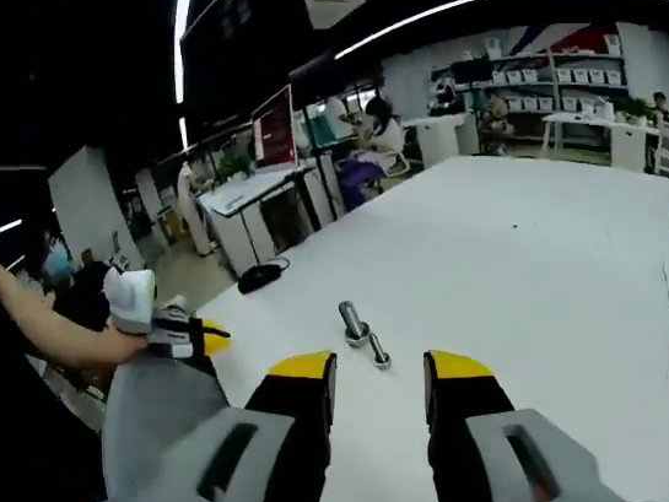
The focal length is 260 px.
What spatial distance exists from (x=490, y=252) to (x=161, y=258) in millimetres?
6472

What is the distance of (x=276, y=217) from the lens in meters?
2.358

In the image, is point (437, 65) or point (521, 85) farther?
point (437, 65)

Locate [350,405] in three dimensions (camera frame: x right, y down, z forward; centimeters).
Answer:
(1.3, 18.1, 26.4)

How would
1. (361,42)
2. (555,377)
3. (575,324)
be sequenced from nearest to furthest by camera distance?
(555,377) → (575,324) → (361,42)

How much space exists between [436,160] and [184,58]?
424.7cm

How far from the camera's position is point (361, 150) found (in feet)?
8.100

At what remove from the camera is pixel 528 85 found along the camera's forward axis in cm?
293.5

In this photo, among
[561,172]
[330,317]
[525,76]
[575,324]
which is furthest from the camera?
[525,76]

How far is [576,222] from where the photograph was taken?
357mm

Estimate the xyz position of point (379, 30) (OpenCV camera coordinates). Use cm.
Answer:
(71.8, -439.8, 370.6)

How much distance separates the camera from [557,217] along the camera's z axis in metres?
0.397

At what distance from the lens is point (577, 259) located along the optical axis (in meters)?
0.286

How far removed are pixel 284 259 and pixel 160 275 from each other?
4628 millimetres

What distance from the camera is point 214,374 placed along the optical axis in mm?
379

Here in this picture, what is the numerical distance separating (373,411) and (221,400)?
0.242 meters

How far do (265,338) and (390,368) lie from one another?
22.9 cm

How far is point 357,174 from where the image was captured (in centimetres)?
221.0

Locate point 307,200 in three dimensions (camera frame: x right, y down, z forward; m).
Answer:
(-0.104, -0.189, 0.969)

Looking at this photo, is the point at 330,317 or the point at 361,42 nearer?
the point at 330,317

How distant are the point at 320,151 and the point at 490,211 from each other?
1935mm

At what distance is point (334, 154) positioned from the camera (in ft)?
8.396
